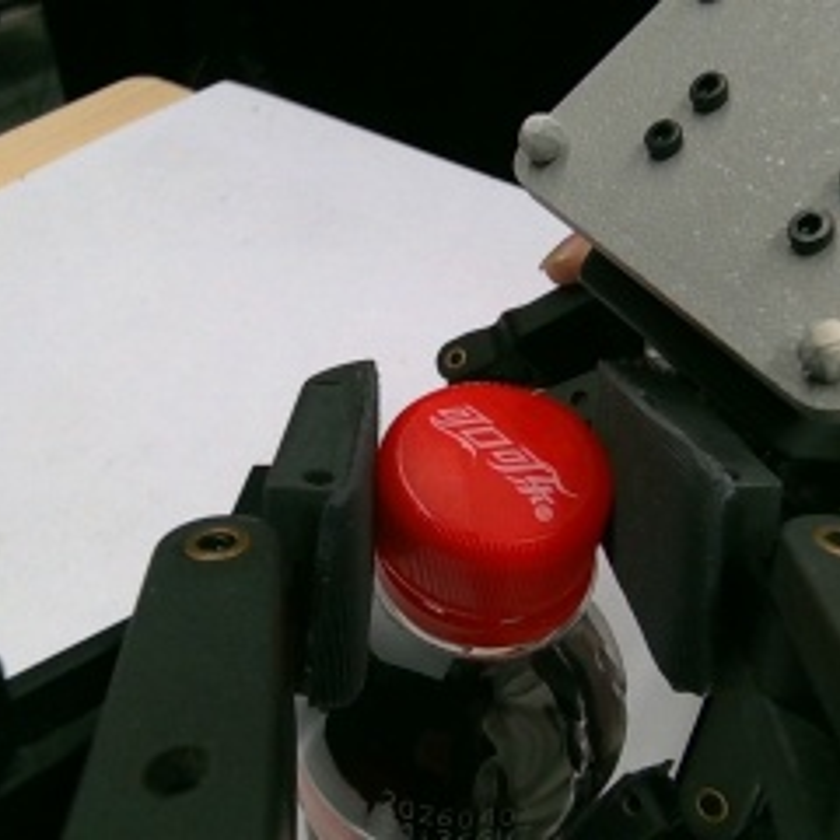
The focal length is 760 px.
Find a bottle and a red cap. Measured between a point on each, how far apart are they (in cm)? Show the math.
Bottle: at (467, 754), depth ~ 10.8 cm
Red cap: at (491, 467), depth ~ 9.8 cm
Difference across the image ~ 4.2 cm
Depth difference = 10.8 - 9.8 = 1.0 cm
Distance = sqrt(difference across the image**2 + depth difference**2) = sqrt(4.2**2 + 1.0**2) = 4.3 cm
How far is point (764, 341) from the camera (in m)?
0.105
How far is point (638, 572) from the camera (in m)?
0.095
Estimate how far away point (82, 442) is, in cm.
35.7
